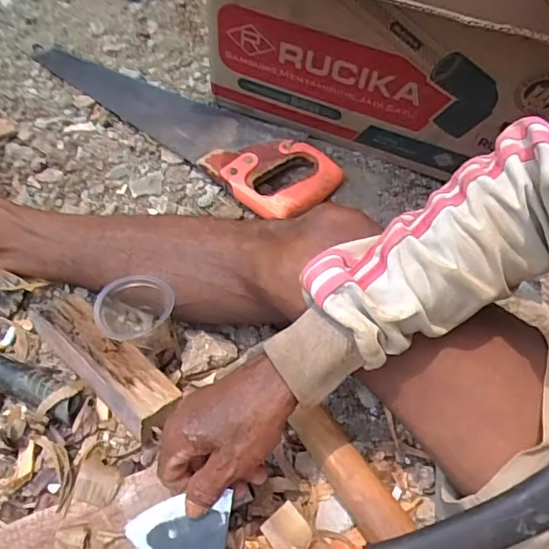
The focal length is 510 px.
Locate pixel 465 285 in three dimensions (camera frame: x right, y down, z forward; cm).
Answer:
(13.3, 0.8, 35.1)

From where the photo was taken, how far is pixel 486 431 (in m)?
0.389

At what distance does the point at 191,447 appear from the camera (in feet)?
1.158

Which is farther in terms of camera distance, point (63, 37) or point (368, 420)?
point (63, 37)

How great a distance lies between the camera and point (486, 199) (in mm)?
343

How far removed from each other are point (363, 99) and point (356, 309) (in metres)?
0.346

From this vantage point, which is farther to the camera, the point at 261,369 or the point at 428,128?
the point at 428,128

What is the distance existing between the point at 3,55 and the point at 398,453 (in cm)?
70.4

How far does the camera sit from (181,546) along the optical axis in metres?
0.385

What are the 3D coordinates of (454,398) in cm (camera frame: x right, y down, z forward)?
(14.2, 9.7, 39.8)

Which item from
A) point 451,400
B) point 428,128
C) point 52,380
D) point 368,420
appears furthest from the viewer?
point 428,128

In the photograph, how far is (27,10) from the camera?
727 millimetres

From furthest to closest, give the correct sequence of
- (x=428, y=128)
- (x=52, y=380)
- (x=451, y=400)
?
1. (x=428, y=128)
2. (x=52, y=380)
3. (x=451, y=400)

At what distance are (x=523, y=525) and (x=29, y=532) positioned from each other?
36.6cm

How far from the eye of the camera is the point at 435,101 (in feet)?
1.859

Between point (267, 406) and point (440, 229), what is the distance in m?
0.167

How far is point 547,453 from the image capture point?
375 mm

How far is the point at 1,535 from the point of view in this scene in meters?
0.383

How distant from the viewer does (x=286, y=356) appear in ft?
1.112

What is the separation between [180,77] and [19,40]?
8.86 inches

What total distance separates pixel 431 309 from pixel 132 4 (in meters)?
0.643

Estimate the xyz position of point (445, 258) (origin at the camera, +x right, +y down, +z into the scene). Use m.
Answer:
(0.115, -0.011, 0.341)
